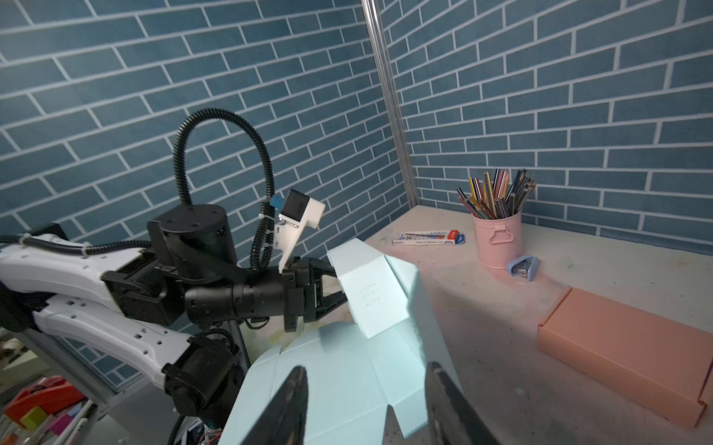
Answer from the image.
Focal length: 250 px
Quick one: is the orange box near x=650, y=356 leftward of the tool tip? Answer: no
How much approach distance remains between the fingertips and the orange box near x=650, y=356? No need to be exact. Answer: 14 cm
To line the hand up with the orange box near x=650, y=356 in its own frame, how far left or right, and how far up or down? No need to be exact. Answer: 34 cm right / 17 cm down
